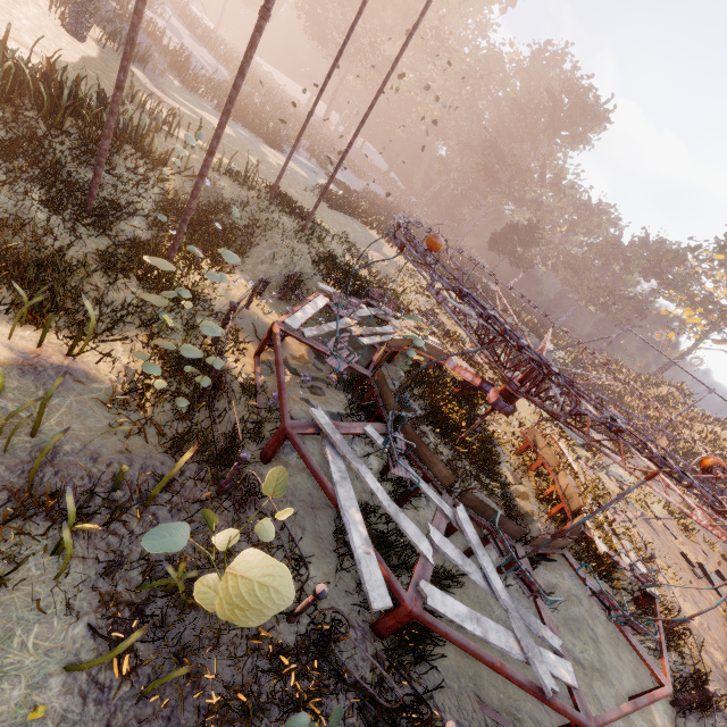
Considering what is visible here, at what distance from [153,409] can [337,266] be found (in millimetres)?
10480

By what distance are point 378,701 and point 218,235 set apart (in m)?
12.5

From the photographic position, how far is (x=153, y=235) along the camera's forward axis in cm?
1002

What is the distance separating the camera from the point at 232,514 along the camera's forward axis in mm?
5250

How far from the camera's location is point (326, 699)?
424 centimetres

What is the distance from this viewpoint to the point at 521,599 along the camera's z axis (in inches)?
309

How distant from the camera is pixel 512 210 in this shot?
201 feet

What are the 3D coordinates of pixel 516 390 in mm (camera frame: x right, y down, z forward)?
(3714, 649, 8836)

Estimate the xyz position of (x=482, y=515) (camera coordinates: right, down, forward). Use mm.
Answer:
(2351, 3003, 7199)

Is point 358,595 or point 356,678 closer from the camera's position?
point 356,678

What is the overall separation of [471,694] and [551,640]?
1514mm

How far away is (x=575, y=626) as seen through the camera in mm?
7945

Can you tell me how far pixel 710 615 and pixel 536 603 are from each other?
35.4ft

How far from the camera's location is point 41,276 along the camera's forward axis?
6328 millimetres

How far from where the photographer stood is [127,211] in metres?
9.77

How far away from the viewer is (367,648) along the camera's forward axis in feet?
16.3

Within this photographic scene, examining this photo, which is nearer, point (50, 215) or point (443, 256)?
point (50, 215)

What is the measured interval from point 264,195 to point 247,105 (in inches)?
821

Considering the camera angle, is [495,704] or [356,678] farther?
[495,704]

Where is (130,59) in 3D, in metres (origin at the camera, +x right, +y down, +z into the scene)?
(-4.62, -6.01, 7.19)

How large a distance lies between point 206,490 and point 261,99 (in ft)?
155

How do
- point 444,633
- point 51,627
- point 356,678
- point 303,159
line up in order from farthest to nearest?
point 303,159, point 444,633, point 356,678, point 51,627

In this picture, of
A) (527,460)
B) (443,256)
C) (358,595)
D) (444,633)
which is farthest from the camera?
(443,256)
